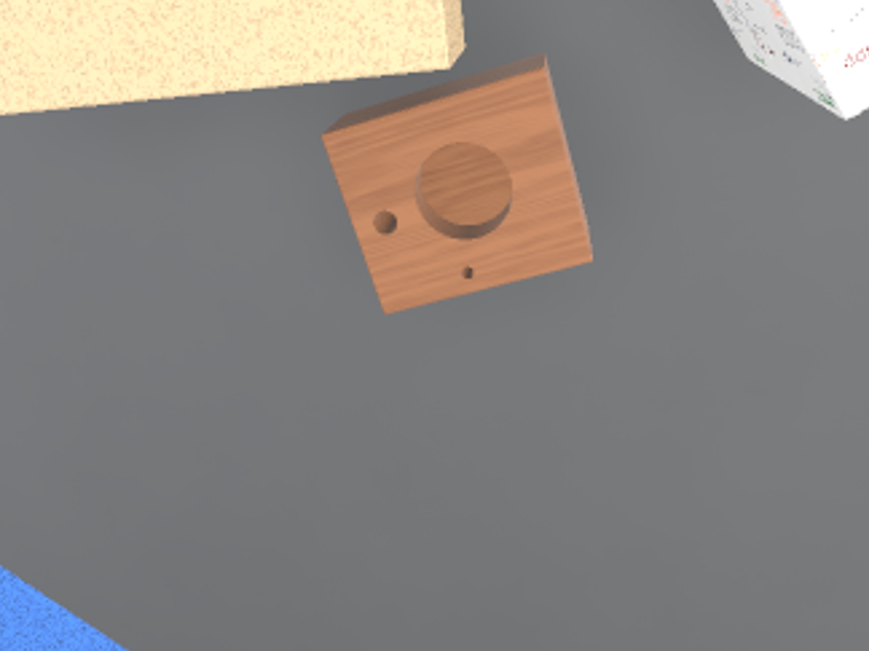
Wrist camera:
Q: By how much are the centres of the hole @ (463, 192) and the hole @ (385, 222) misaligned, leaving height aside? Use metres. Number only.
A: 0.030
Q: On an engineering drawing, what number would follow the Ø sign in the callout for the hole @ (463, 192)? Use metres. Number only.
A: 0.034
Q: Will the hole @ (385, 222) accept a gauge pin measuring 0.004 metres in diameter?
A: Yes
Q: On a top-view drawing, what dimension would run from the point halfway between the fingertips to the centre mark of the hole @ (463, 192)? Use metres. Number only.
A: 0.003
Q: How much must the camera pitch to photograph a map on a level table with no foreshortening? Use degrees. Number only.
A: 23
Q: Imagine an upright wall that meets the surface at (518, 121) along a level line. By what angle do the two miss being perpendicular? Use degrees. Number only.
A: 0
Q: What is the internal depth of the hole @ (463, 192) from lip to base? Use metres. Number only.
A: 0.018
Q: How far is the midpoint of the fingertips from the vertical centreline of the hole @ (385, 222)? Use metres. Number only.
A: 0.029
